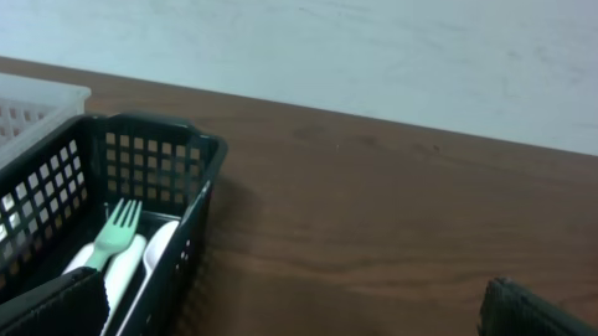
the spot at x=201, y=52 vs the spot at x=169, y=294 closest: The spot at x=169, y=294
distance camera to the spot at x=418, y=17: 53.6 cm
the spot at x=588, y=11 distance from viewpoint: 52.3 cm
